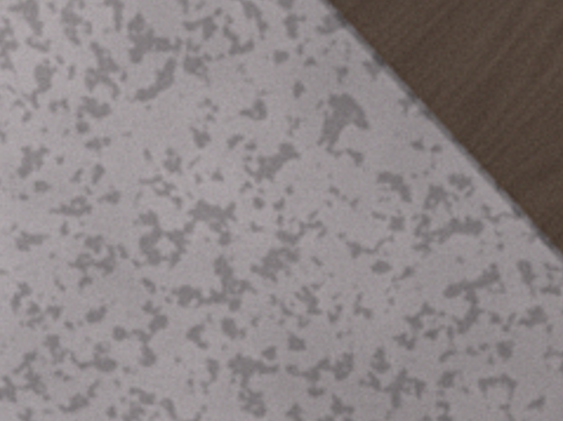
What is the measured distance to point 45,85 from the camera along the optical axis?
10.38 inches

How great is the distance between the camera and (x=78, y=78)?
0.862 ft

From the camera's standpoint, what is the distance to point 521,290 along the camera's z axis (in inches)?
10.32

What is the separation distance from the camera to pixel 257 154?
0.262 meters

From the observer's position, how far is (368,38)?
0.902 meters

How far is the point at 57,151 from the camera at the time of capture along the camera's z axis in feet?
0.874

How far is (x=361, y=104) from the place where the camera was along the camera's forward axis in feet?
0.846
